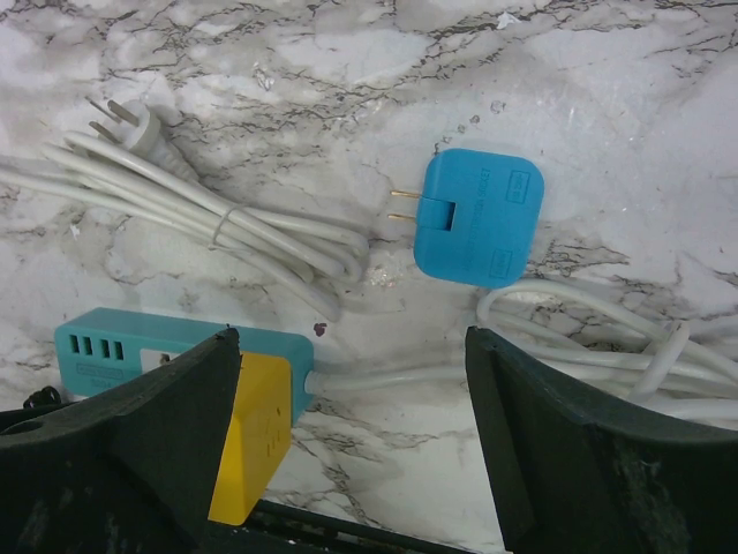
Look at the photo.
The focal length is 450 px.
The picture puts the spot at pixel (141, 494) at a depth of 8.4 cm.
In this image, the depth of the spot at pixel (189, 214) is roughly 22.8 cm.
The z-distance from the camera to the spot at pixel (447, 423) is 27.3 cm.
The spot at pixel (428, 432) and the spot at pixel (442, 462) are 2.3 cm apart.
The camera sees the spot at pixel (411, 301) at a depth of 25.6 cm.
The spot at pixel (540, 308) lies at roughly 24.2 cm from the camera.
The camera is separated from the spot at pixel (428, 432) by 27.8 cm.
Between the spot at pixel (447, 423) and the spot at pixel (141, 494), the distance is 21.4 cm.
